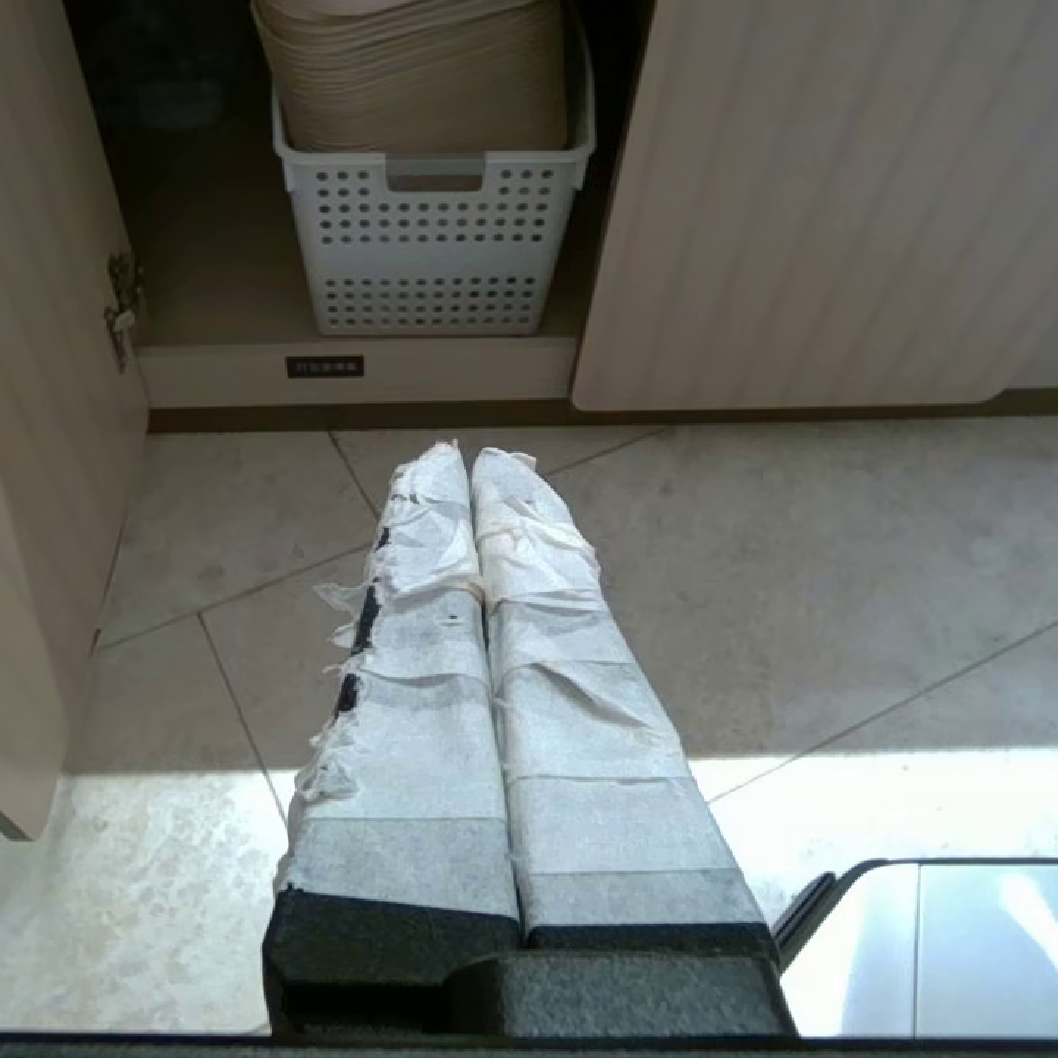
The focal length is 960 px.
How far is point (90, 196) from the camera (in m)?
0.749
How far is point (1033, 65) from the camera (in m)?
0.633
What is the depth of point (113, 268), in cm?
80.1
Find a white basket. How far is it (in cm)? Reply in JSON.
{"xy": [428, 232], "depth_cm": 82.4}
